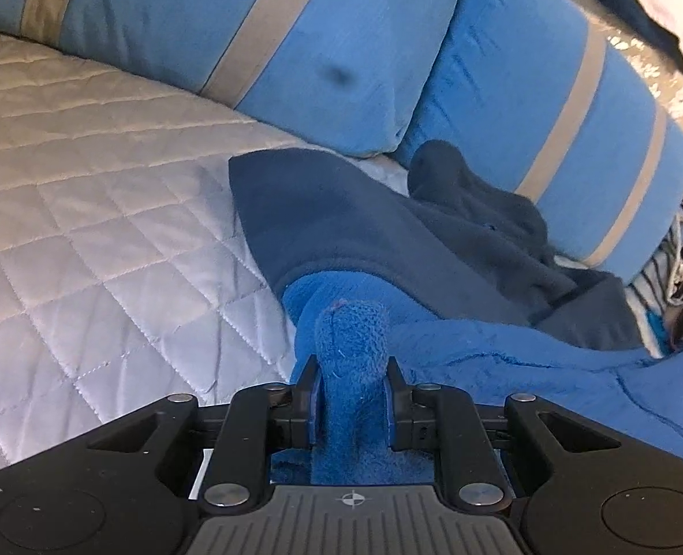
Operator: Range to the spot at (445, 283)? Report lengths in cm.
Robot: approximately 26.2 cm
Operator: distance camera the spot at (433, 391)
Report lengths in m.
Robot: approximately 0.103 m
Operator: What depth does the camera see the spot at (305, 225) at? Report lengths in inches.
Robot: approximately 9.2 in
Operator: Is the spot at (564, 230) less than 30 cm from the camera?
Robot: no
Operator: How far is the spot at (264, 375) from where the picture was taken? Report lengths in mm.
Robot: approximately 199 mm
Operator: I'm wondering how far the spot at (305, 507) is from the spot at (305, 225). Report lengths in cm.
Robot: approximately 18.8 cm
